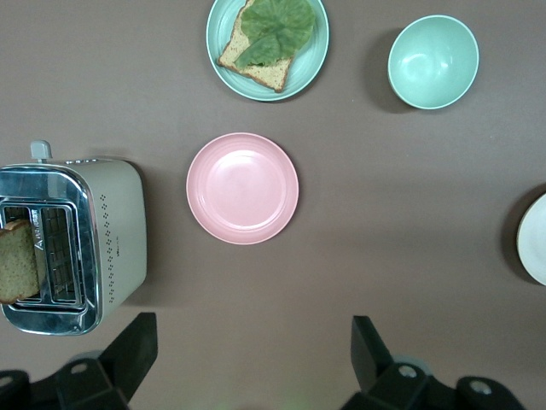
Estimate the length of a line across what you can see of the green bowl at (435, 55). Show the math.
Physical size ≈ 13.7 cm
Edge pixels: (388, 62), (478, 62)
Apparent size = 478 - 388 = 90 px
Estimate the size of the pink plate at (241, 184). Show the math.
Physical size ≈ 19.9 cm
Edge pixels: (242, 132), (242, 243)
Apparent size = 243 - 132 = 111 px
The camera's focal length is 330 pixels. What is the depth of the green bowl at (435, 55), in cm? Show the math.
Depth = focal length × physical size / apparent size = 330 × 13.7 / 90 = 50.2 cm
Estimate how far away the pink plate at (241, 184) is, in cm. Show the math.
Depth = focal length × physical size / apparent size = 330 × 19.9 / 111 = 59.2 cm
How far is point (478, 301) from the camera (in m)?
0.616
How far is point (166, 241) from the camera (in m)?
0.628
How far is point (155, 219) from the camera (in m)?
0.622
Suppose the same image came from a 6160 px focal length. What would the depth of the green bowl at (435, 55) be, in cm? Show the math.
Depth = focal length × physical size / apparent size = 6160 × 13.7 / 90 = 937.7 cm
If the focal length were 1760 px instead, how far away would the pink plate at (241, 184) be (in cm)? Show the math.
Depth = focal length × physical size / apparent size = 1760 × 19.9 / 111 = 315.5 cm
